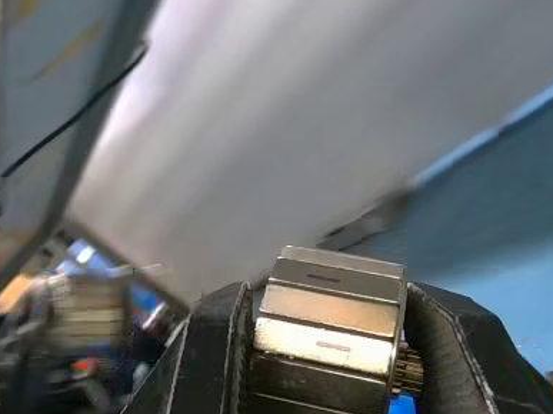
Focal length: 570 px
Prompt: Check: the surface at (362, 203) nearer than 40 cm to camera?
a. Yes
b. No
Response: b. No

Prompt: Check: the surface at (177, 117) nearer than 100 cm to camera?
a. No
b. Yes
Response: b. Yes

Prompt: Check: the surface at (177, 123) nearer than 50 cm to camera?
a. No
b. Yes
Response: a. No

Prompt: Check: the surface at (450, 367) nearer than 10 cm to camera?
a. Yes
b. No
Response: a. Yes

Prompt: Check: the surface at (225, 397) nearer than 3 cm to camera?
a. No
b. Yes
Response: a. No

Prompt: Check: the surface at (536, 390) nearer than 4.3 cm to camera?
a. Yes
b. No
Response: b. No

